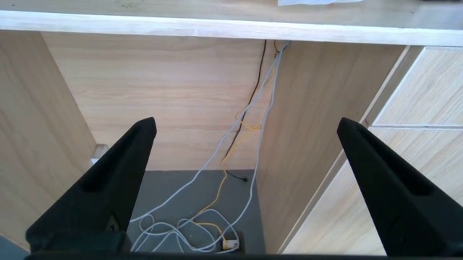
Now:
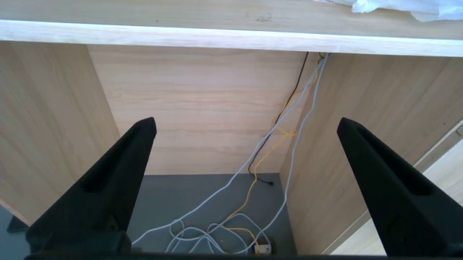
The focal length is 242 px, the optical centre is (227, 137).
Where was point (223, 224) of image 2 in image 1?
[193, 220]
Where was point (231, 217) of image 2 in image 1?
[201, 212]
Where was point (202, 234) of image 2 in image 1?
[171, 229]
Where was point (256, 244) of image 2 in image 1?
[223, 239]
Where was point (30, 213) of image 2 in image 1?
out of view
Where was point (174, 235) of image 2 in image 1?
[143, 230]
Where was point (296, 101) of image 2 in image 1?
[260, 97]
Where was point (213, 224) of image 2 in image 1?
[183, 219]
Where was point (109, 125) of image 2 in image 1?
[77, 121]
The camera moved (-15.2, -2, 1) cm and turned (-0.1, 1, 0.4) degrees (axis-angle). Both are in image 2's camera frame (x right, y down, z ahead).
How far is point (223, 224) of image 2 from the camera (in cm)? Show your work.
In image 1: (193, 220)
Lens distortion: small
With the camera's turn undone = (193, 220) rotated by (0.1, -1, -0.4) degrees = (189, 220)
Shift in x = 189 − 223 = -34 px
Pixels from centre = 189 − 227 = -38 px
Depth = (focal length × move right − pixels from centre × move ahead) ÷ shift = (242 × (-15.2) − (-38) × 1) ÷ (-34) = (-3678.4 − (-38)) ÷ (-34) = -3640.4 ÷ (-34) = 107.1 cm
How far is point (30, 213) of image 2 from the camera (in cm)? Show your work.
In image 1: out of view, so can't triangulate
Depth ≈ 52.2 cm
